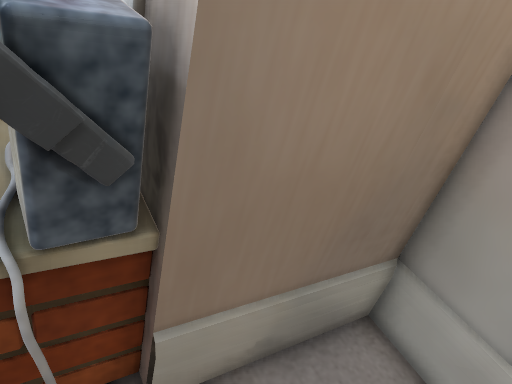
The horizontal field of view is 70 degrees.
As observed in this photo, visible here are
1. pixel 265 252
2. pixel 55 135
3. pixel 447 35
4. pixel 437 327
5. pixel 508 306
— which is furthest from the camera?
pixel 437 327

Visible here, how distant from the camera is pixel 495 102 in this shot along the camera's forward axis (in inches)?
15.45

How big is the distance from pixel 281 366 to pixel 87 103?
0.390 meters

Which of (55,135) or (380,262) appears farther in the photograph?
(380,262)

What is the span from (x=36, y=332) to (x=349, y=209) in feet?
0.989

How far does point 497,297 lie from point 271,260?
0.266 meters

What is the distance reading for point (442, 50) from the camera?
30.1 cm

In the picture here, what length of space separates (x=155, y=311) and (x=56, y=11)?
0.797 feet

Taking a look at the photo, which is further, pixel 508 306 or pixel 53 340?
pixel 508 306

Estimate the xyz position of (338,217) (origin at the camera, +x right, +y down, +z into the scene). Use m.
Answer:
(0.085, 0.026, 0.377)

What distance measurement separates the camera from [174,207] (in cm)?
26.0

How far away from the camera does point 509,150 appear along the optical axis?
15.19 inches

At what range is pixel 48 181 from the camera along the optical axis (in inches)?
8.39

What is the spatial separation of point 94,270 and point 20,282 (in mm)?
63

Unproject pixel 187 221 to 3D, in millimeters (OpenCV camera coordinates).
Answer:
(-51, 22, 275)

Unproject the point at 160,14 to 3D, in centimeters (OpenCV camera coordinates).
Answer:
(-6.1, -11.4, 23.4)

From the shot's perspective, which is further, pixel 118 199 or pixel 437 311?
pixel 437 311

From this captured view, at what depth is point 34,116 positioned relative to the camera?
17.3 centimetres

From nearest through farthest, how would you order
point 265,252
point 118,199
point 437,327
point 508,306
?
point 118,199 < point 265,252 < point 508,306 < point 437,327

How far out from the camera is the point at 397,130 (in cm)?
33.7

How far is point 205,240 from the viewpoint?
0.297 m

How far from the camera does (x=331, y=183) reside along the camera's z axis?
0.336 meters

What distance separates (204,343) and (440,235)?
315 mm
